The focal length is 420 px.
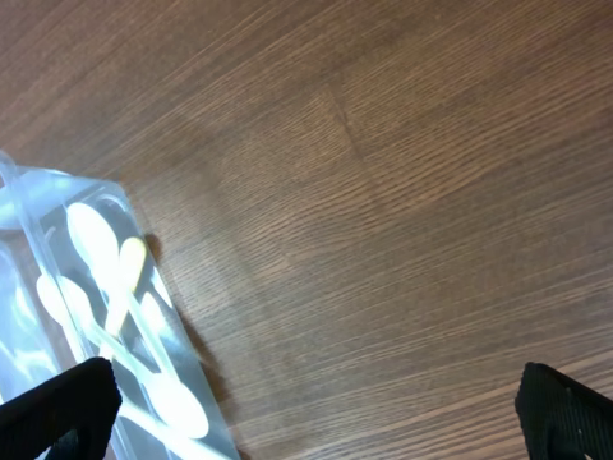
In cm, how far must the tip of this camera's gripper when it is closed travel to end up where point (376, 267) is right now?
18.0

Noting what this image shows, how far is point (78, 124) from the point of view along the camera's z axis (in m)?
0.345

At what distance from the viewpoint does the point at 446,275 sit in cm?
25.5

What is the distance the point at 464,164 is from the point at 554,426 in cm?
19.3

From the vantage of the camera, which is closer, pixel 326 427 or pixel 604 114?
pixel 604 114

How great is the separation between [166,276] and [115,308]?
48 mm

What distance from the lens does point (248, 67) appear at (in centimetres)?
29.2

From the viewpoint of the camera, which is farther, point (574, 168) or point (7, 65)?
point (7, 65)

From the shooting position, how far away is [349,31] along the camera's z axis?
0.878ft

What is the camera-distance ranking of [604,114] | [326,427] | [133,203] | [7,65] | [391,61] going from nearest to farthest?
[604,114] < [391,61] < [326,427] < [133,203] < [7,65]

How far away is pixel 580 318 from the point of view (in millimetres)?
232

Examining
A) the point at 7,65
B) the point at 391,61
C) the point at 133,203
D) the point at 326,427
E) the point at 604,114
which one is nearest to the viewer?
the point at 604,114

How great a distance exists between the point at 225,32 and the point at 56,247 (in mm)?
225

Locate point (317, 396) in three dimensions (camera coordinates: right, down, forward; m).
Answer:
(0.008, 0.116, 0.288)

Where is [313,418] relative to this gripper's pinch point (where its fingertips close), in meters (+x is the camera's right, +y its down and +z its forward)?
(0.003, 0.097, 0.195)

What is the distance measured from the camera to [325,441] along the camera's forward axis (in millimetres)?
288

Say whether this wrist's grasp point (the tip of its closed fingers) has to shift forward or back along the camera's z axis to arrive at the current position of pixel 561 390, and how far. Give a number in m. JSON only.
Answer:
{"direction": "back", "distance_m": 0.017}

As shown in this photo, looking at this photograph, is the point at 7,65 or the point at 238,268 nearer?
the point at 238,268

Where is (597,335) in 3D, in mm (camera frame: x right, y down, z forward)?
(166, 60, 230)

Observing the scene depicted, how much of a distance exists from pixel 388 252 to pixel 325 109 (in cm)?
10.4

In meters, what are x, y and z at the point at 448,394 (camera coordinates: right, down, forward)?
(0.090, 0.104, 0.258)

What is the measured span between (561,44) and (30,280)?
0.440m

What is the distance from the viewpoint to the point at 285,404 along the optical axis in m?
0.296

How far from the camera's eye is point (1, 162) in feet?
0.810

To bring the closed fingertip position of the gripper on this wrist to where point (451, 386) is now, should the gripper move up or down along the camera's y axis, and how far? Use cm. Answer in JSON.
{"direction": "down", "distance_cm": 6.4}

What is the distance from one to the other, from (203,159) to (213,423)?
196mm

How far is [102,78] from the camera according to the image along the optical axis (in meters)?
0.335
